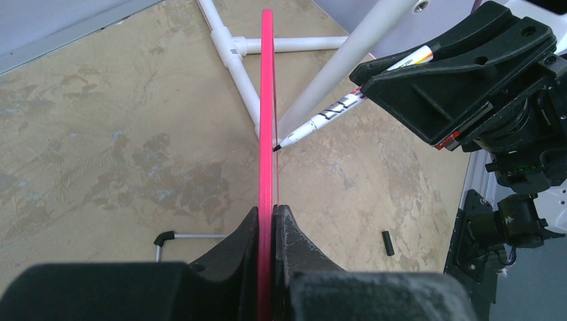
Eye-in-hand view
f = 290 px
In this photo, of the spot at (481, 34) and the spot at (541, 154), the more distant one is the spot at (541, 154).
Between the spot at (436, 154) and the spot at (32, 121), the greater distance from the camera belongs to the spot at (436, 154).
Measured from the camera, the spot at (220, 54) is 48.8 cm away.
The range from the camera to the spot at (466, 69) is 18.9 cm.
